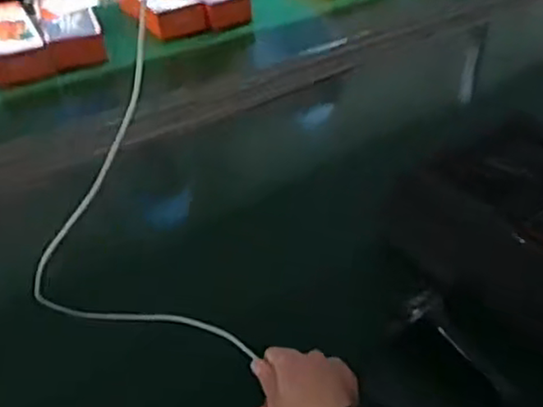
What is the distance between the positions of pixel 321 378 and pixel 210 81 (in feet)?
3.521

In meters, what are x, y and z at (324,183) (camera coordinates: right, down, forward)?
(0.189, -0.063, 2.208)

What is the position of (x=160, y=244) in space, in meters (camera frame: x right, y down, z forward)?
(-0.308, 0.127, 1.982)

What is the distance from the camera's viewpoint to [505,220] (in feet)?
2.515

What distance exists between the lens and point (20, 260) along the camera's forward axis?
1400mm

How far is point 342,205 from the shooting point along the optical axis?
6.573ft

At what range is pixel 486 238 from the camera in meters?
0.786

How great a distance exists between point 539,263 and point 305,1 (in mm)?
1104

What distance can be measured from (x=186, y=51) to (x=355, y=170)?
86.3 cm

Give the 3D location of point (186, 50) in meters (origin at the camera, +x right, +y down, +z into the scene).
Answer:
(-0.160, -0.310, 1.441)

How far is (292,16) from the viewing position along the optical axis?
166.3 cm

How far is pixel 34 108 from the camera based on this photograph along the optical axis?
1.334 meters

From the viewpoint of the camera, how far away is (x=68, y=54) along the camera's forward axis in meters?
1.299

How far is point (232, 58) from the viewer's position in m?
1.502

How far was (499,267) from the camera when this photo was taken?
763mm
